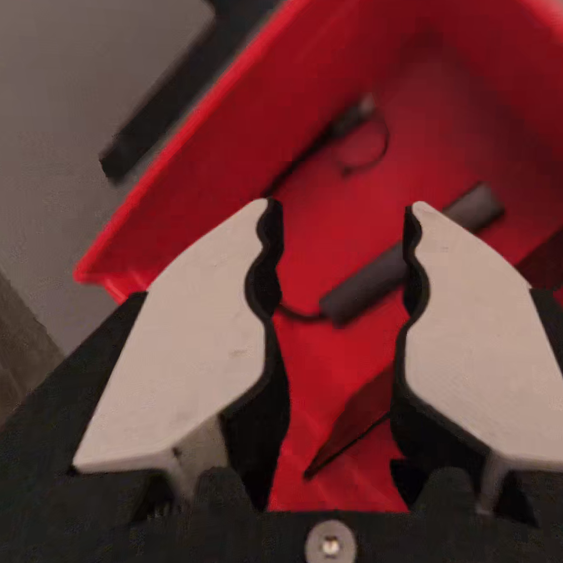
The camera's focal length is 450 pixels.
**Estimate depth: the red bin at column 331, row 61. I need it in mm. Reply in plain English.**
The distance between the lens and the red bin at column 331, row 61 is 194 mm.

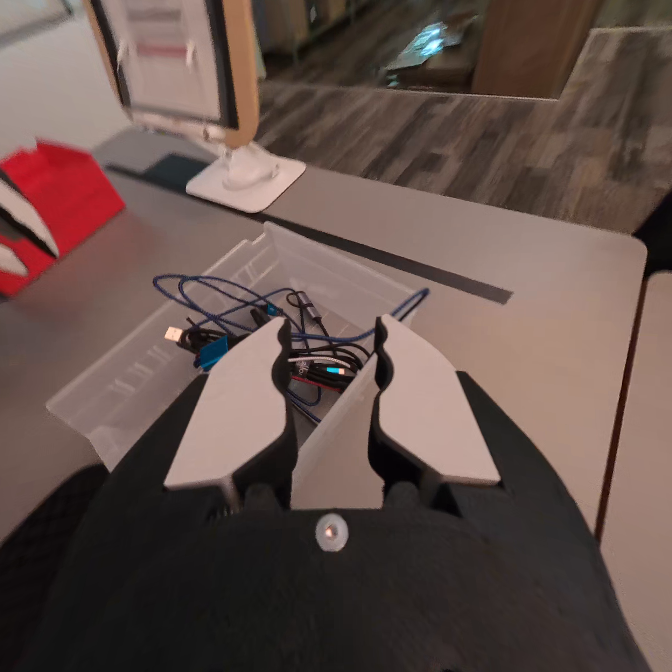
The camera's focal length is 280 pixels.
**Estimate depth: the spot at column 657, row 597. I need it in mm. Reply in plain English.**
The distance between the lens and the spot at column 657, row 597 is 208 mm.

